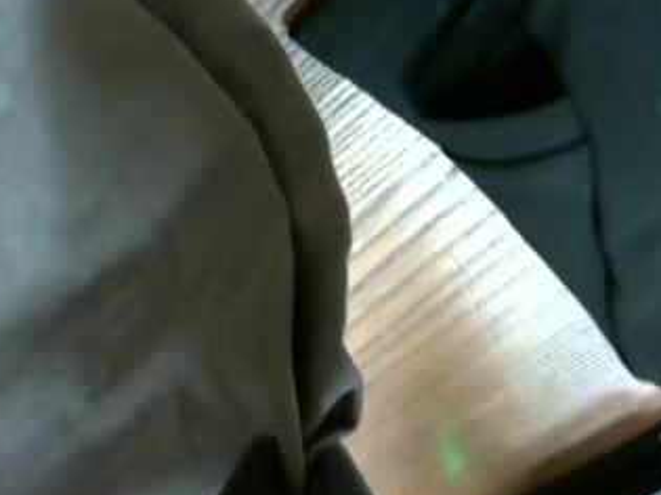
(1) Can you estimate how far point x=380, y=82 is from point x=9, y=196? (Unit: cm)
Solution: About 9.9 centimetres.
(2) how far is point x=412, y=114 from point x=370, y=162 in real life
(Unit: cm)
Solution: I get 2.1 centimetres.
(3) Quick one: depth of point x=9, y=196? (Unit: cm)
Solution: Roughly 17.2 centimetres.
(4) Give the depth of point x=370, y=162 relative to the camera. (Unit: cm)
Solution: It's roughly 18.9 centimetres from the lens.
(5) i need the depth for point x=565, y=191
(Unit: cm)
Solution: It's 18.0 centimetres away.
